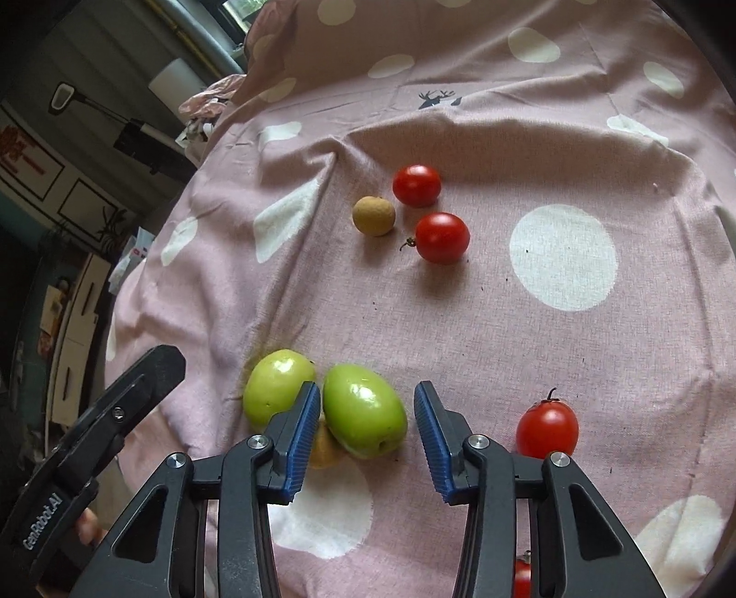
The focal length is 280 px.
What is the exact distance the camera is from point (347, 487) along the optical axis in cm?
12.4

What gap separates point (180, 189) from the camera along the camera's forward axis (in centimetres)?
135.8

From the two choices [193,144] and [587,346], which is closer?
[587,346]

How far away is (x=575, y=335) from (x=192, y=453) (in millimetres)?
212

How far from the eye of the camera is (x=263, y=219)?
192 millimetres

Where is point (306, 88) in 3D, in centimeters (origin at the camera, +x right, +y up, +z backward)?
(-9.4, 35.3, -32.9)

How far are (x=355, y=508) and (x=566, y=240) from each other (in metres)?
0.182

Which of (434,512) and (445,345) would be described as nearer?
(434,512)

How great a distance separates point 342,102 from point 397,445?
35.2 cm

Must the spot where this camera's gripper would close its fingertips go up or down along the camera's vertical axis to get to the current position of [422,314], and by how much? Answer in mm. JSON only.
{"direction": "up", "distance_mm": 37}

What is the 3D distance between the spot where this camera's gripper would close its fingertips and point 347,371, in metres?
0.016

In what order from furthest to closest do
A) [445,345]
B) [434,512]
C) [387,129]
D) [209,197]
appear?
[209,197] → [387,129] → [445,345] → [434,512]

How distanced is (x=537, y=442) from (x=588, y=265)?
0.324 ft

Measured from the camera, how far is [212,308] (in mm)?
194

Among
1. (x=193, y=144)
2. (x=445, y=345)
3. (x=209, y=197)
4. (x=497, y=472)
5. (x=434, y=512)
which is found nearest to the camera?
(x=497, y=472)

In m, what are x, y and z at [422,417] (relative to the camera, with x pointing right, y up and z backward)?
(0.021, -0.038, -0.101)

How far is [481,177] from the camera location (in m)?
0.159

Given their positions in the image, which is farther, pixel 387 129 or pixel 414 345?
pixel 387 129

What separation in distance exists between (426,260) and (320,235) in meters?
0.070

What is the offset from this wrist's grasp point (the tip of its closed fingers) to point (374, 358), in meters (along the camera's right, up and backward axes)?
(0.003, 0.014, -0.017)

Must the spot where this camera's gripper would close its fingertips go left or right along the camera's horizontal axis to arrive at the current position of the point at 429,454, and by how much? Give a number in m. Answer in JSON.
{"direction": "right", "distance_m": 0.020}

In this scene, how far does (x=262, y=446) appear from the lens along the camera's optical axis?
2.94 inches

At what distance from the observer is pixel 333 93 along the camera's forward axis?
29.1 cm

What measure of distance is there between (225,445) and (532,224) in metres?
0.210

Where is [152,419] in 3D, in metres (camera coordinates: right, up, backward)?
(-0.181, -0.088, -0.177)

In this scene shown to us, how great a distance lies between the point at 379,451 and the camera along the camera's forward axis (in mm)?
111

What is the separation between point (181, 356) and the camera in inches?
3.88
